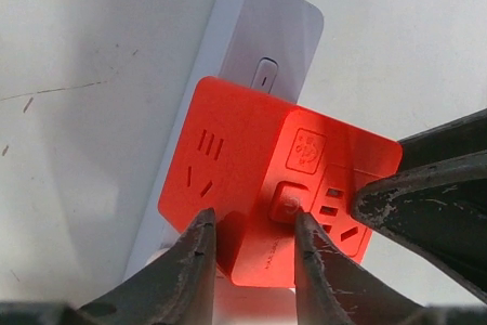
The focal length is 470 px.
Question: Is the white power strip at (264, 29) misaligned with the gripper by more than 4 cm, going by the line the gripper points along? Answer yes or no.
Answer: No

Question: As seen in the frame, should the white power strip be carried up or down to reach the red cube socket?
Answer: down

